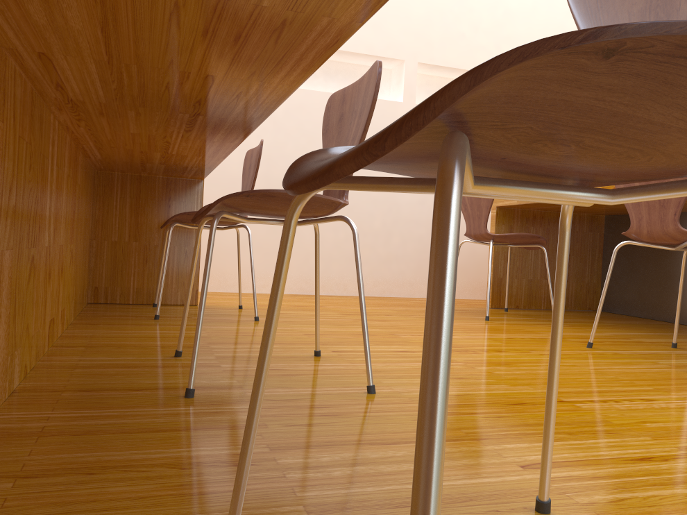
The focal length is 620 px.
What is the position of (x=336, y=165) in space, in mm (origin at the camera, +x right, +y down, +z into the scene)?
(-4, -51, 342)

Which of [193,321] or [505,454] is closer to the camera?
[505,454]

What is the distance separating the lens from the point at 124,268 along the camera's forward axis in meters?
2.61

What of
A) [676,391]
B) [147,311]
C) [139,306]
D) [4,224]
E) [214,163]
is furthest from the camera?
[139,306]

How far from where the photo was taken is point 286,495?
0.72 metres

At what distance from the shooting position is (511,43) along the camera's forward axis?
13.2 ft

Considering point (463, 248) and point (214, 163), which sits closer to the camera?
point (214, 163)

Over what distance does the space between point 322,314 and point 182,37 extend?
6.30ft

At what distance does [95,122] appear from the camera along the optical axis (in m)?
1.46

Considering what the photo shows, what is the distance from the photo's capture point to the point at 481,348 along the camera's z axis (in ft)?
6.33

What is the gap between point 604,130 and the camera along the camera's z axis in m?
0.32

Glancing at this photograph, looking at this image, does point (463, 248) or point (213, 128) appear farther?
point (463, 248)

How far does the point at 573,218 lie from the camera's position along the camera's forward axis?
3.52 meters

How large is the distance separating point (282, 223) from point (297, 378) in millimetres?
344

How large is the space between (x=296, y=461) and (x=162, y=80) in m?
0.66

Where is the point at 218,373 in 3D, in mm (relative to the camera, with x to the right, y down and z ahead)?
(-275, 255, 1351)

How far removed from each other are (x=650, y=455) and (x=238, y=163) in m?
2.90

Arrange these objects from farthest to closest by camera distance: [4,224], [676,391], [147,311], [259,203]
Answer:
[147,311], [676,391], [259,203], [4,224]

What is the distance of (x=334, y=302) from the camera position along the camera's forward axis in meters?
3.25

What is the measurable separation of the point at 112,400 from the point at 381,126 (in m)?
2.95

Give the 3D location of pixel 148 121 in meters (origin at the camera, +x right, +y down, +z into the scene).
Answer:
(-0.45, -0.31, 1.42)

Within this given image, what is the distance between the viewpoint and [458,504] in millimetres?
719

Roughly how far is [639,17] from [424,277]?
11.0 feet
